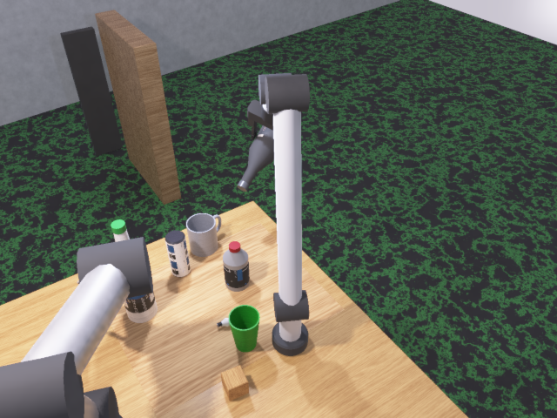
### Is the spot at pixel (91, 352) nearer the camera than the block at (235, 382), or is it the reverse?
spot at pixel (91, 352)

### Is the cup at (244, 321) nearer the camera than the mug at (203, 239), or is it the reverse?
cup

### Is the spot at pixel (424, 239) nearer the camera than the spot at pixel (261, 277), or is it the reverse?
spot at pixel (261, 277)

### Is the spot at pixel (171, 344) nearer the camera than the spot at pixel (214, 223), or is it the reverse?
spot at pixel (171, 344)

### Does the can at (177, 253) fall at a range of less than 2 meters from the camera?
yep

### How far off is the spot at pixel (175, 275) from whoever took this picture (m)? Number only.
1.34

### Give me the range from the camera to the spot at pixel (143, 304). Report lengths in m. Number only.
1.19

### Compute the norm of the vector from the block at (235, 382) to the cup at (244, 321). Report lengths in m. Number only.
0.16

